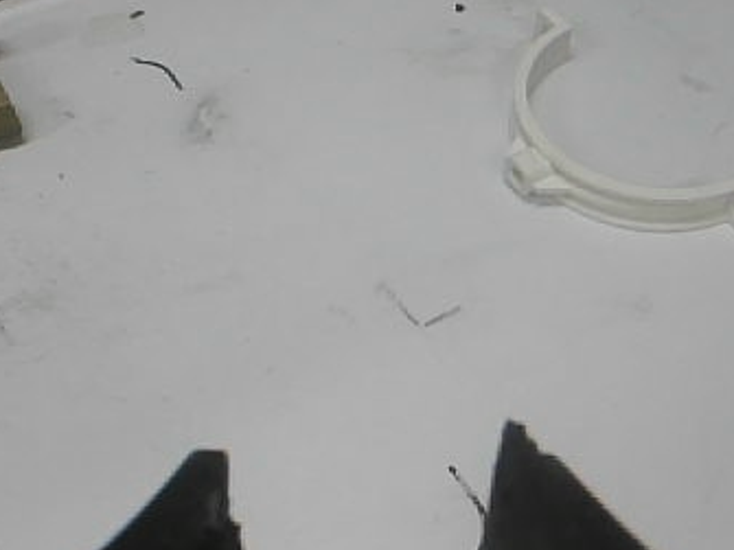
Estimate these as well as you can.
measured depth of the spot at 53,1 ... 54.4 cm
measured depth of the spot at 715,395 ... 39.2 cm
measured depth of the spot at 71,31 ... 52.9 cm
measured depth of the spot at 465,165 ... 46.9 cm
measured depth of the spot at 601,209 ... 44.1 cm
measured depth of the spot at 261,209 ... 45.6 cm
